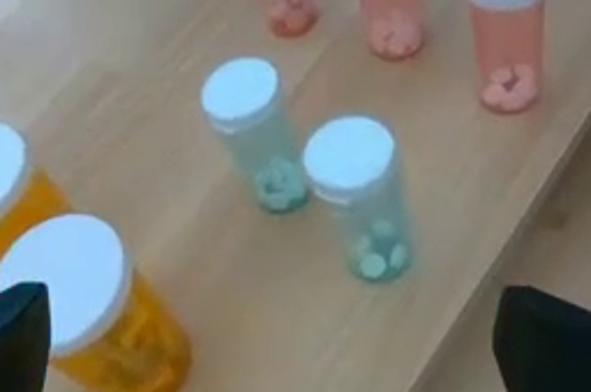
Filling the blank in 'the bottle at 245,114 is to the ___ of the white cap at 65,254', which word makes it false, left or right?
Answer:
left
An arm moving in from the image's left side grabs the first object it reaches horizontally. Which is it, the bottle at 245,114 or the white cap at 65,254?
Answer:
the white cap
